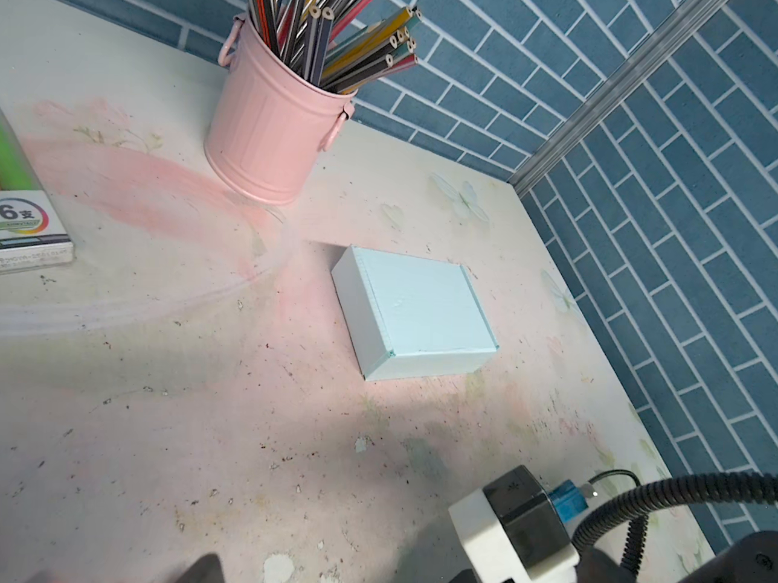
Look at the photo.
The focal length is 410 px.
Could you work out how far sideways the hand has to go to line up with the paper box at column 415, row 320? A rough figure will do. 2 cm right
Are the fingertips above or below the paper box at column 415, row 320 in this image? below
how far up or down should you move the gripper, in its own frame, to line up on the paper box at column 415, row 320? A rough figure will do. 7 cm down
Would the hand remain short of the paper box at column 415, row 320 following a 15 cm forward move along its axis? yes
